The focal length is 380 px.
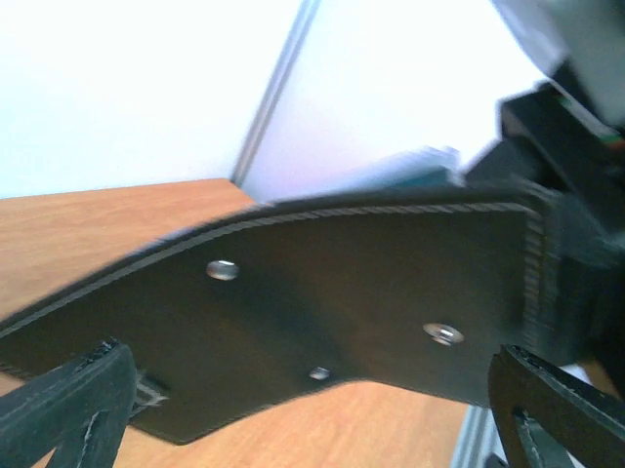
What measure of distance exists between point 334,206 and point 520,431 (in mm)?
63

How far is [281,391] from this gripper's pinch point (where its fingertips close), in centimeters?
6.7

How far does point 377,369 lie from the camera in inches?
5.23

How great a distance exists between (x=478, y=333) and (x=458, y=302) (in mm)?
15

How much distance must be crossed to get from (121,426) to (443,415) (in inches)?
23.93

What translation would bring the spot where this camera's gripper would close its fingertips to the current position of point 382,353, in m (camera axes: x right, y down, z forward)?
(0.023, 0.006, 0.029)

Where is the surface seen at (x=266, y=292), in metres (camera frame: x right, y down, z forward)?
(-0.012, 0.017, 0.108)

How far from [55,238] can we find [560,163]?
1.999ft

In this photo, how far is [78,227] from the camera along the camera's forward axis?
0.575 meters

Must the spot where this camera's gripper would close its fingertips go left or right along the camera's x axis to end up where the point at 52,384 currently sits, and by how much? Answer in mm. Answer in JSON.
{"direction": "left", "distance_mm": 49}

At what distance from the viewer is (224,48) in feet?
2.312

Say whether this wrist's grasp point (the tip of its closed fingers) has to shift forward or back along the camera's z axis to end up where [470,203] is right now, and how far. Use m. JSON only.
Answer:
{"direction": "back", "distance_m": 0.023}

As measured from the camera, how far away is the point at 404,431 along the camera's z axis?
1.732 ft

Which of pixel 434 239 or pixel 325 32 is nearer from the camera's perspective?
pixel 434 239

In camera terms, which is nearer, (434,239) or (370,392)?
(434,239)

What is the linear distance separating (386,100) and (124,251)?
1.784 ft

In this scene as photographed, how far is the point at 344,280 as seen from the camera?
0.099m

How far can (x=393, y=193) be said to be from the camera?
7.7 cm

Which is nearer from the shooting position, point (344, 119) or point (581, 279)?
point (581, 279)

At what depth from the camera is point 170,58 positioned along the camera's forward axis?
2.080 ft

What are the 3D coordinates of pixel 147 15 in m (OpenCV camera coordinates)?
(-0.239, -0.321, 0.561)

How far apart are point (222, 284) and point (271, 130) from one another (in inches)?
32.59

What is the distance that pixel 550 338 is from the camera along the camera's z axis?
10.2cm

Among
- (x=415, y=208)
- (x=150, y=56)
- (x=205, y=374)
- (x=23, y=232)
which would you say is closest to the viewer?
(x=415, y=208)

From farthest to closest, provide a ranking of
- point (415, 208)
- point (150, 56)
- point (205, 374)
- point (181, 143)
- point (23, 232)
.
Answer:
point (181, 143), point (150, 56), point (23, 232), point (205, 374), point (415, 208)

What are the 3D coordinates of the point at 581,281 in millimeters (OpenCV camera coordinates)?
(63, 12, 88)

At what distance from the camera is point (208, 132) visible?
804mm
